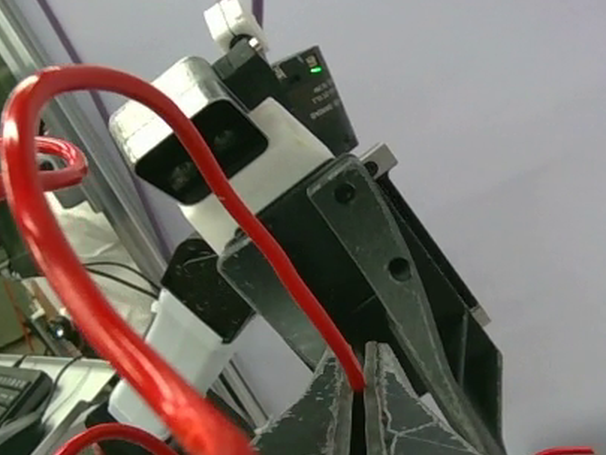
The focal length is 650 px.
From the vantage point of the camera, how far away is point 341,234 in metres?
0.229

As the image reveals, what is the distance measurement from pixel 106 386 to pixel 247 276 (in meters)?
0.413

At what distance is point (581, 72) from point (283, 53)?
0.295m

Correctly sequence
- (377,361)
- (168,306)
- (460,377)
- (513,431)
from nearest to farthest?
(377,361), (460,377), (168,306), (513,431)

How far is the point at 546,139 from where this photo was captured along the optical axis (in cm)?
63.9

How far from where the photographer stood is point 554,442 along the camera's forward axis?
751mm

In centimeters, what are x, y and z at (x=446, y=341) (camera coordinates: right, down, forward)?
(5.5, 4.3, 23.9)

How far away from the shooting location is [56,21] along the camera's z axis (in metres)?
0.724

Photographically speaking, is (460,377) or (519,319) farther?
(519,319)

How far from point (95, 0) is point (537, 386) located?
2.119 feet

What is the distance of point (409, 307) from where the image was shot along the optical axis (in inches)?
8.53

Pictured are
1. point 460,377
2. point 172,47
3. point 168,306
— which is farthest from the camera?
point 172,47

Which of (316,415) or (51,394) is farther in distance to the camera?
(51,394)

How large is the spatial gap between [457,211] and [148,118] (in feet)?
1.662

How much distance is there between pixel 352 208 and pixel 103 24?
57.0 cm

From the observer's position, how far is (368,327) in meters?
0.244

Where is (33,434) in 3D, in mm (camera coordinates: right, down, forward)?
(-237, 185, 583)

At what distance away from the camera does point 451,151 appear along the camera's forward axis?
667 mm

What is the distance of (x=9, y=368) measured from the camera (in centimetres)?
73.9

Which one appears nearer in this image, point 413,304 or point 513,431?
point 413,304

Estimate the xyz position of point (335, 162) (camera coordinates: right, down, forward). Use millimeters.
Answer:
(13, -24, 243)

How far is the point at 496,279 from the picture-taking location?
2.302 ft

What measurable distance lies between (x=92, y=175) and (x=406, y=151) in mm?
347
